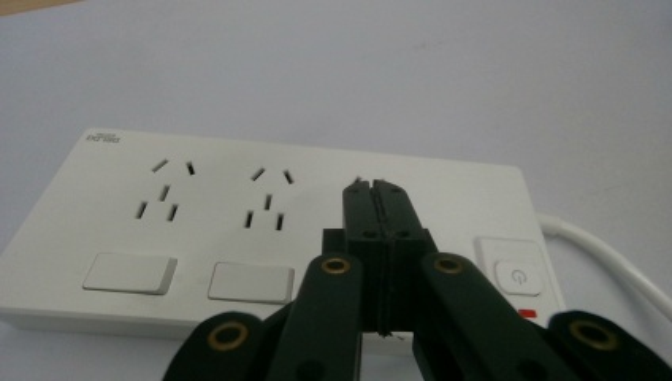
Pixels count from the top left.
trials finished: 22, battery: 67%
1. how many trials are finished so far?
22 trials are finished so far.
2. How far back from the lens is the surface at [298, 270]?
13.0 centimeters or so.
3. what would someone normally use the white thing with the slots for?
plugging in electrical devices
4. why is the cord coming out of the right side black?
it isn't black, the cord on the right is white.
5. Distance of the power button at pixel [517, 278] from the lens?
Somewhere near 13.2 centimeters.
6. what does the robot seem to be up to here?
pressing or handling something on a power strip
